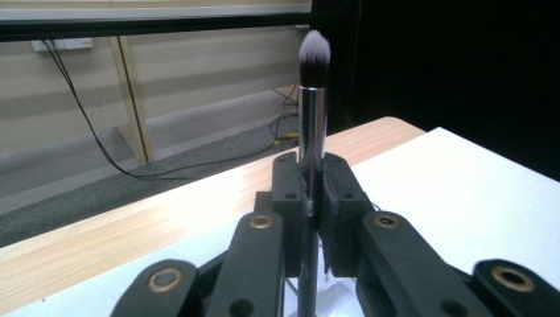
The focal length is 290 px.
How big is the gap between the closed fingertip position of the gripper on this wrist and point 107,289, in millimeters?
220

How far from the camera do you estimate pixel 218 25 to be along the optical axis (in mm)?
907

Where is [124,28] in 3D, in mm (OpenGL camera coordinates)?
(-408, 342, -746)

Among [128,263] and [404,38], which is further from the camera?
[404,38]

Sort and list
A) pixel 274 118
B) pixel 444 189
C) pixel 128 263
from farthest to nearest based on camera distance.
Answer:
pixel 274 118
pixel 444 189
pixel 128 263

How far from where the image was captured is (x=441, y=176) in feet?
1.342

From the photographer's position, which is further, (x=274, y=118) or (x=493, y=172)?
(x=274, y=118)

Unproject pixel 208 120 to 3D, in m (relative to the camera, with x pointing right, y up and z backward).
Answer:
(-0.444, 0.232, -1.759)

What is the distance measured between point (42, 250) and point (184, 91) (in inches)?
46.80

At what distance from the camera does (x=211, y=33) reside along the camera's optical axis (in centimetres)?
131.8

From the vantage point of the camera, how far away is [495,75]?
34.20 inches

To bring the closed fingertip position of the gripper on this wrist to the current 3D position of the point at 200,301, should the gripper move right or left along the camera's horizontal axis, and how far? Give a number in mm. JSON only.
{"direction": "left", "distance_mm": 25}

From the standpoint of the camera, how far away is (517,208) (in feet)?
1.197

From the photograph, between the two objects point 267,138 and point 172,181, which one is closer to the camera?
point 172,181

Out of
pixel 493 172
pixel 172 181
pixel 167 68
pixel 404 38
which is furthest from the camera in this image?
pixel 172 181

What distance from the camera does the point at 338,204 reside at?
0.245 feet

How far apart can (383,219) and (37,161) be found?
64.61 inches

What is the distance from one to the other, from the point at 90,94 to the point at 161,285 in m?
1.309

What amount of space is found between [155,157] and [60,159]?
16.09 inches

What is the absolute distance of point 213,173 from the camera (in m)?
1.472

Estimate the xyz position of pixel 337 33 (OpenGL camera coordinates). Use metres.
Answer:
(0.248, 0.545, -1.246)

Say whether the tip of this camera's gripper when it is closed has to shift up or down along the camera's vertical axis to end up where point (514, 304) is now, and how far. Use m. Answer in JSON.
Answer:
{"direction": "down", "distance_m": 0.017}

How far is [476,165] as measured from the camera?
0.437 metres

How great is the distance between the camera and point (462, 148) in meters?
0.479

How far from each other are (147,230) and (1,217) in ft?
4.137

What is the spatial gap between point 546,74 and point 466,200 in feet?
2.239

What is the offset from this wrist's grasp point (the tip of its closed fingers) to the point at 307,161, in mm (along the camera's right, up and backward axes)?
(-1, 6, 23)
